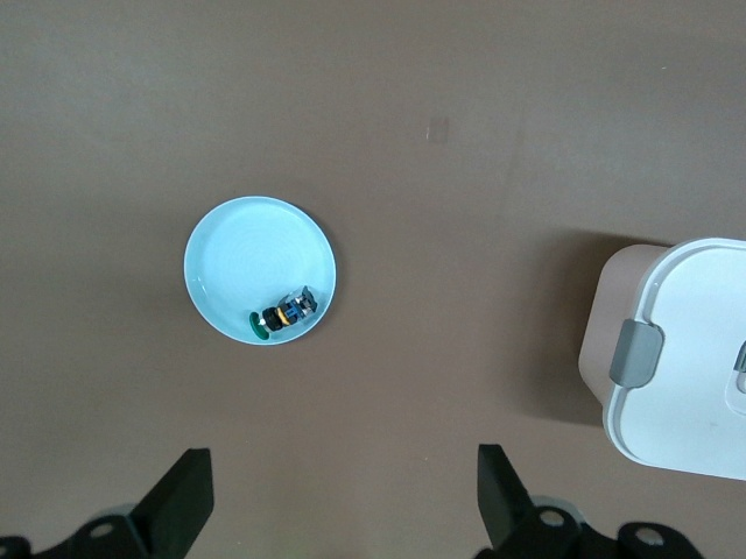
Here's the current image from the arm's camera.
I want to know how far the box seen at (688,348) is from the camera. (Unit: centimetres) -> 41.7
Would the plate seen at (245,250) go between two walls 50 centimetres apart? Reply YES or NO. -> YES.
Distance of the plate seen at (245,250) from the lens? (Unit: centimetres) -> 56.0
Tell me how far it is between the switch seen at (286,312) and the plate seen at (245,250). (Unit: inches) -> 3.7
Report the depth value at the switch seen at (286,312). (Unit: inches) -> 21.6
